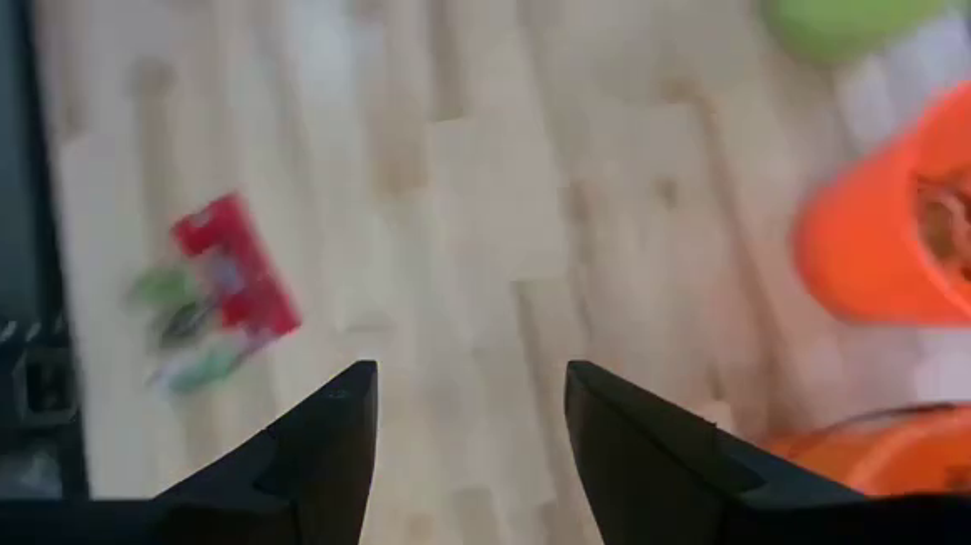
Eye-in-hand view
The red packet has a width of 4.6 centimetres.
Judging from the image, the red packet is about 11.1 centimetres long.
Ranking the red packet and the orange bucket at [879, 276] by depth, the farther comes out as the red packet.
